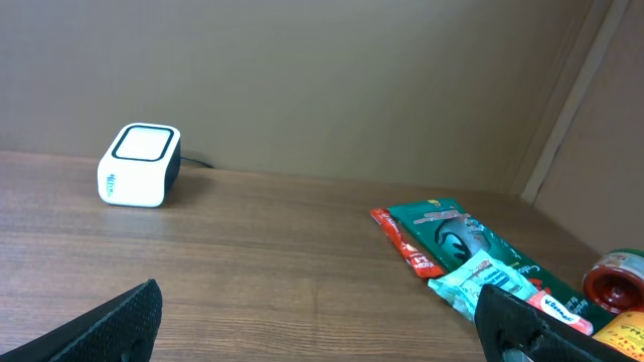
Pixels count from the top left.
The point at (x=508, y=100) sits 63 cm from the camera.
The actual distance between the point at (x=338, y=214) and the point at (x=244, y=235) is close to 16 cm.
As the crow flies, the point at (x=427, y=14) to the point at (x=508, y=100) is 24 cm.
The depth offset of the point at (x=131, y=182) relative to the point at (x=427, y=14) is -10 cm.
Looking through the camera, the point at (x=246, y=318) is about 32 cm away.
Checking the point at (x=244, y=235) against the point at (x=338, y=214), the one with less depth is the point at (x=244, y=235).
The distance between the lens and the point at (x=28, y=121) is 55 cm.
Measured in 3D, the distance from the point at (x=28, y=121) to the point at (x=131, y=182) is 28 cm.
